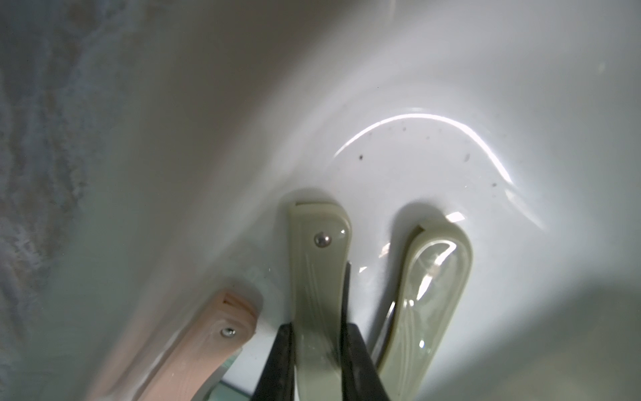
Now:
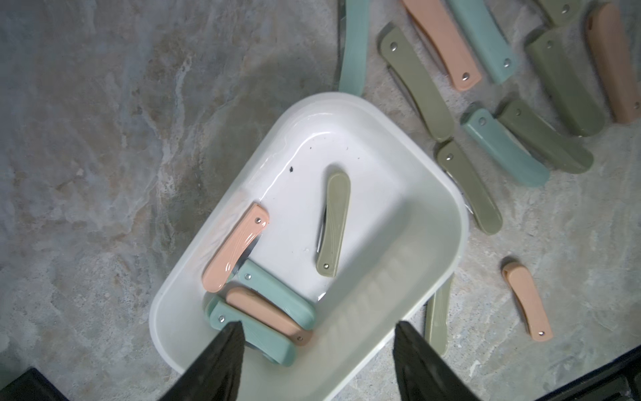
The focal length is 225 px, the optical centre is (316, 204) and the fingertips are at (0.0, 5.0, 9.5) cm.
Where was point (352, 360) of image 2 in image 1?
out of view
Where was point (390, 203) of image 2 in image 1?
[557, 284]
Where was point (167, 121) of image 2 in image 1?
out of view
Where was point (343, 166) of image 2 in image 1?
[452, 205]
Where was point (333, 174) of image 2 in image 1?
[421, 234]
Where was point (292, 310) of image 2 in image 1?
out of view
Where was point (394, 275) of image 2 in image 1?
out of view
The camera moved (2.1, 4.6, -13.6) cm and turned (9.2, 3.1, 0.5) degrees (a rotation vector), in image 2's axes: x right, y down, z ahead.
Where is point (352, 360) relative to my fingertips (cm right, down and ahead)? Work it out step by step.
Match in image 1: out of view, so can't triangulate
Estimated depth ≈ 18.8 cm
Right of the camera ≈ 3.0 cm
Down from the camera ≈ 12.2 cm
Offset = (right, down, depth) − fingertips = (3.0, 12.2, 18.8) − (0.0, 5.0, 9.5) = (3.0, 7.2, 9.3) cm
Between the fingers? no
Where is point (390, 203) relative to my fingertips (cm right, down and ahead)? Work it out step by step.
Match in image 1: (557, 284)
Lens distortion: small
With the camera's turn undone = (557, 284) rotated by (-9.2, -3.1, -0.5) degrees = (549, 319)
Disparity in x = 549 − 390 = 159 px
Pixels from centre = 549 − 316 = 233 px
Depth = (focal length × move right − pixels from centre × move ahead) ÷ disparity = (225 × 2.1 − 233 × (-13.6)) ÷ 159 = (472.5 − (-3168.8)) ÷ 159 = 3641.3 ÷ 159 = 22.9 cm
Right of the camera = (x − centre x) × depth ÷ focal length = (390 − 316) × 22.9 ÷ 225 = 7.5 cm
Down from the camera = (y − centre y) × depth ÷ focal length = (203 − 204) × 22.9 ÷ 225 = -0.1 cm
Offset = (right, down, depth) − fingertips = (7.5, -0.1, 22.9) − (0.0, 5.0, 9.5) = (7.5, -5.1, 13.4) cm
Between the fingers? no
